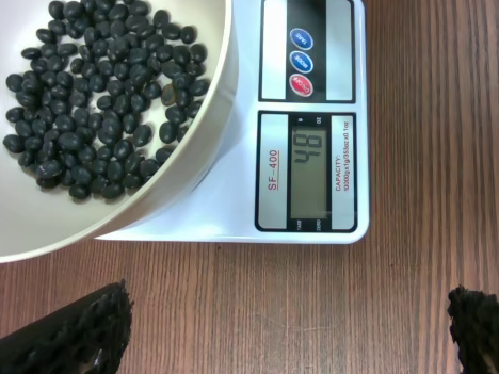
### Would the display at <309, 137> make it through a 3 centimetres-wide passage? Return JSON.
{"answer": true}

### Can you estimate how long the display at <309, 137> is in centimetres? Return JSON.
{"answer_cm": 5.2}

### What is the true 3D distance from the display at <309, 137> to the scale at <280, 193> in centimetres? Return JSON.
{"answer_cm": 3.5}

